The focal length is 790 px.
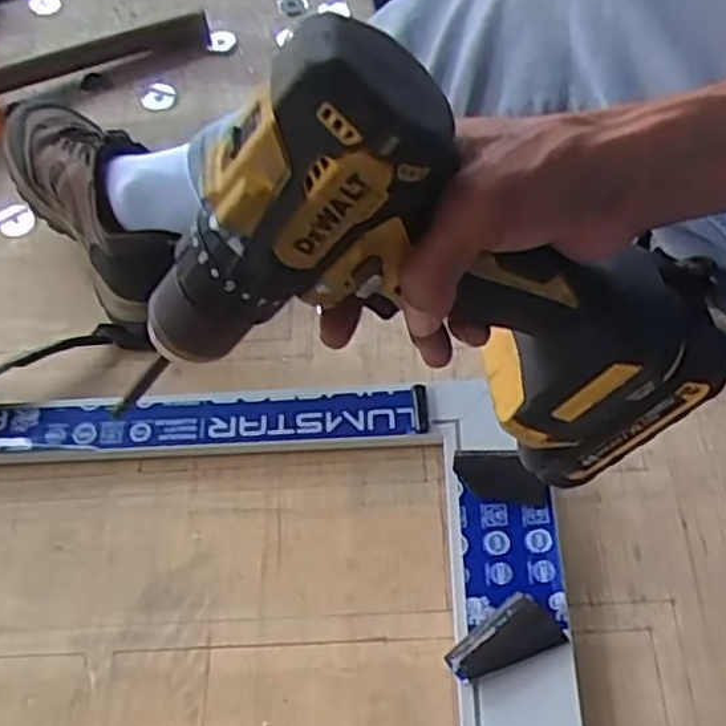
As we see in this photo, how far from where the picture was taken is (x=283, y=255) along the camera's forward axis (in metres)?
0.280

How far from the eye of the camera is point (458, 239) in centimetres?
27.9

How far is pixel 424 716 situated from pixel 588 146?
388 mm

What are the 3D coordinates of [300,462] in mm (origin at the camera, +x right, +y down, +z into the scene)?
(-48, 78, 621)

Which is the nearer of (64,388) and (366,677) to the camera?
(366,677)

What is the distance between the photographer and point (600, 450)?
373 millimetres

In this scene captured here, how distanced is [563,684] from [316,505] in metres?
0.219

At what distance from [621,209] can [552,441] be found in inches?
4.64

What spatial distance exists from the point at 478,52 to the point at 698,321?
18.5 centimetres

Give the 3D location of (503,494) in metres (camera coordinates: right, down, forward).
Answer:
(0.102, 0.096, 0.567)

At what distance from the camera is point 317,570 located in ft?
1.861

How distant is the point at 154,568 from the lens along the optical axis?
584 mm

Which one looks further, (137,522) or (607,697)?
(137,522)

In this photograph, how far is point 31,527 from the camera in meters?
0.611

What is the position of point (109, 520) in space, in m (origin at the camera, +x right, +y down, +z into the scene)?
(-0.191, 0.120, 0.607)

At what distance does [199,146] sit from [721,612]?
499 millimetres

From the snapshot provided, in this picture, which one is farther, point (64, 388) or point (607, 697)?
point (64, 388)

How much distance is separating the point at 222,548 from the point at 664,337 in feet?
1.229

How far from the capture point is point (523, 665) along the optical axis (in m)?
0.501

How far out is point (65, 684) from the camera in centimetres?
54.4

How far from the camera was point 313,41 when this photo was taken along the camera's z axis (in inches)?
9.80

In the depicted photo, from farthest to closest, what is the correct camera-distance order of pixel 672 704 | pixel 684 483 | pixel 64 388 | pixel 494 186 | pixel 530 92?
pixel 64 388
pixel 684 483
pixel 672 704
pixel 530 92
pixel 494 186

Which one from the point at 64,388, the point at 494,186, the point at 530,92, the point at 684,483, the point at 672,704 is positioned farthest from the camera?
the point at 64,388
